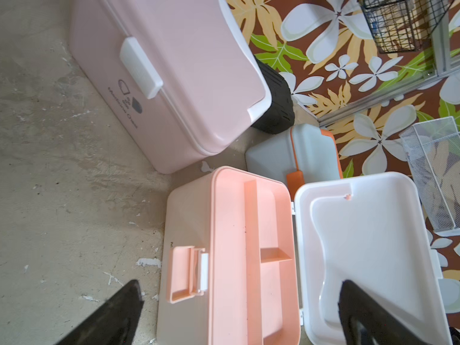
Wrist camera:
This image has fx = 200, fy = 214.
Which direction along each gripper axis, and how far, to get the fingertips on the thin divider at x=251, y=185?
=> 1.5 cm to the right, 5.1 cm down, 18.9 cm forward
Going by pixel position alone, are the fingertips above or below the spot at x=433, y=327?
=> above
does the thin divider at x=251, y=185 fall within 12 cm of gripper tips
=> no
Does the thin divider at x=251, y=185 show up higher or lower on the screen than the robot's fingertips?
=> higher
